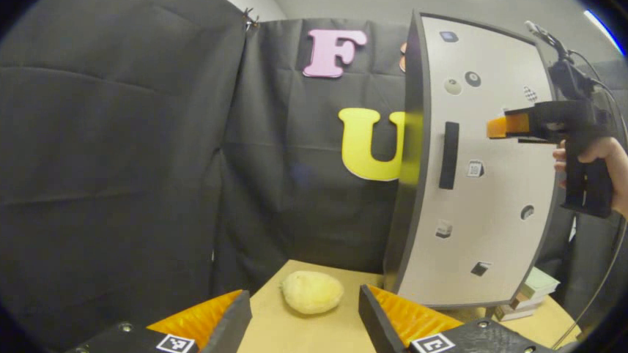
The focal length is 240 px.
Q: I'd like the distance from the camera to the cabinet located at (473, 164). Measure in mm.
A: 414mm
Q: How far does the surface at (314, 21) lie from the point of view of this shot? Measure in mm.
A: 989mm
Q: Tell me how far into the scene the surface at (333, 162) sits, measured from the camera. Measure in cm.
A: 91.4cm
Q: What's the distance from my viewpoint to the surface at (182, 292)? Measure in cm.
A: 69.7cm
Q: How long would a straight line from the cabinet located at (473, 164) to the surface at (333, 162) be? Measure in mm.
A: 566mm
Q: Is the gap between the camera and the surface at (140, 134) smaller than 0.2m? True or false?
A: false
